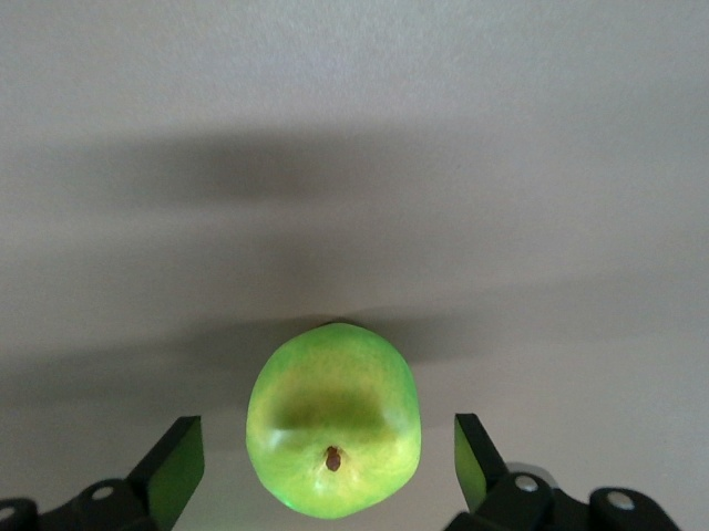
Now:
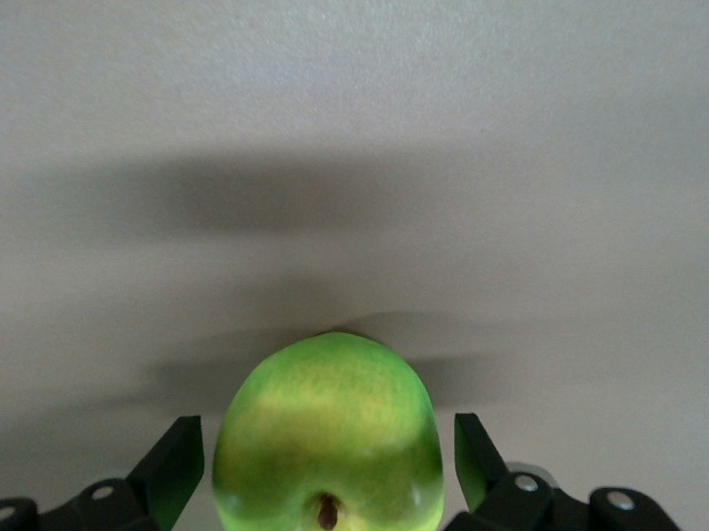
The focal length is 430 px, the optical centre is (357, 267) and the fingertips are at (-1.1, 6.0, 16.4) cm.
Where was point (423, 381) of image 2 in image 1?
[408, 361]
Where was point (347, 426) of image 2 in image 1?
[349, 395]
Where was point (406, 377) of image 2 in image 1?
[393, 360]
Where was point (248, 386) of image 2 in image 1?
[272, 364]
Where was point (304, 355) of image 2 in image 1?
[315, 342]
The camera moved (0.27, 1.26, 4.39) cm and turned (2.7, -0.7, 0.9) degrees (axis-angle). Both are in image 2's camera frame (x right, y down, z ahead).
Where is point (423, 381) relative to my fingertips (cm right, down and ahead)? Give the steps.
In image 1: (408, 361)
Lens distortion: small
With the camera's turn undone = (408, 361) rotated by (-2.7, 0.7, -0.9) degrees = (416, 382)
Disparity in x = 416 - 423 = -7 px, too small to triangulate
Estimated depth ≈ 19.0 cm
Right of the camera = (x - centre x) × depth / focal length = (423 - 357) × 19.0 / 430 = 2.9 cm
Down from the camera = (y - centre y) × depth / focal length = (381 - 267) × 19.0 / 430 = 5.0 cm
From the fingertips = (right, down, depth) - fingertips = (2.9, 5.0, 19.0) - (-1.1, 6.0, 16.4) = (4.0, -1.0, 2.6) cm
Between the fingers? no
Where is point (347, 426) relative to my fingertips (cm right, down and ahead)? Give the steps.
In image 1: (349, 395)
Lens distortion: small, but the shift is too small to rely on once the turn is undone
Estimated depth ≈ 13.1 cm
Right of the camera = (x - centre x) × depth / focal length = (347 - 357) × 13.1 / 430 = -0.3 cm
Down from the camera = (y - centre y) × depth / focal length = (426 - 267) × 13.1 / 430 = 4.8 cm
From the fingertips = (right, down, depth) - fingertips = (-0.3, 4.8, 13.1) - (-1.1, 6.0, 16.4) = (0.8, -1.2, -3.3) cm
Between the fingers? maybe
